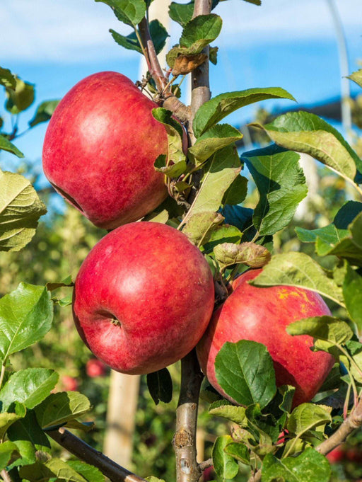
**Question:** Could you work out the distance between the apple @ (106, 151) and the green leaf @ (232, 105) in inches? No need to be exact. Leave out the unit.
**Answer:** 3

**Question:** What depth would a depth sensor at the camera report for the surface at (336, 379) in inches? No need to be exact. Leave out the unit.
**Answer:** 19

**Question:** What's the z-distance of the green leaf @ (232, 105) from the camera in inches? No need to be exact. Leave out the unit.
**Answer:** 18

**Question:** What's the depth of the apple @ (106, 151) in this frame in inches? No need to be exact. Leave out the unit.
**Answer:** 18

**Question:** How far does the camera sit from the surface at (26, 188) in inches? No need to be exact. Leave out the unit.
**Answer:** 18

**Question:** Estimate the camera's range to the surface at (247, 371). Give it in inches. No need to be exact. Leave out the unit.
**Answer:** 16

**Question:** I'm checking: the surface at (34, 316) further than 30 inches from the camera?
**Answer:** No.

